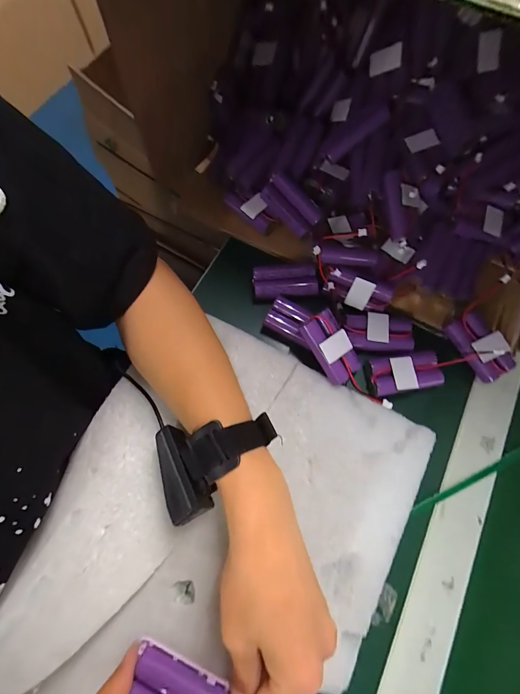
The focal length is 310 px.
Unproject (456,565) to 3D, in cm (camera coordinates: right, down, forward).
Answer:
(16.4, 18.2, 25.9)

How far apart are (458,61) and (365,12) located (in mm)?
109

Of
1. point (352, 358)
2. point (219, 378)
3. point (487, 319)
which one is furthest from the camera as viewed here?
point (487, 319)

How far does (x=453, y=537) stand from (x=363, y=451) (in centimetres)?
10.2

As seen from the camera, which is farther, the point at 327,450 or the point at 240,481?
the point at 327,450

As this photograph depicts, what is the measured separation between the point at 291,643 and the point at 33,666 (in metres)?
0.181

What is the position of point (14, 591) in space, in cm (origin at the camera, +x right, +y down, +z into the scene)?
(-18.0, 18.0, 22.7)

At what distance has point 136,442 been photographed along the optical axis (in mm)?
274

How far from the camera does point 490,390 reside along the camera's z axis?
11.82 inches

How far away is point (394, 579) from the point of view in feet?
0.834

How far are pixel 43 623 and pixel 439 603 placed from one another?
0.301m

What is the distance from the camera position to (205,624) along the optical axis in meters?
0.238

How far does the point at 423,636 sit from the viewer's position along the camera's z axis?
0.797 feet

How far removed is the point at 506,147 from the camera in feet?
1.025

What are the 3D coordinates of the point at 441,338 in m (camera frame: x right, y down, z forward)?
(0.185, -0.009, 0.315)

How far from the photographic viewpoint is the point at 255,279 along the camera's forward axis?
0.327m

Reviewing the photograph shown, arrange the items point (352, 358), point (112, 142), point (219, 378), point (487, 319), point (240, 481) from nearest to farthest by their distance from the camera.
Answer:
1. point (240, 481)
2. point (219, 378)
3. point (352, 358)
4. point (487, 319)
5. point (112, 142)

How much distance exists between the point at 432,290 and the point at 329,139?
19.4 centimetres

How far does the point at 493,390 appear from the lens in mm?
300

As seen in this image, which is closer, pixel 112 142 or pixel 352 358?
pixel 352 358

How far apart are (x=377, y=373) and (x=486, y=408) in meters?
0.110

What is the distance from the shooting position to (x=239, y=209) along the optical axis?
1.142 ft

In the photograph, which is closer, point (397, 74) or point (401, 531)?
point (401, 531)
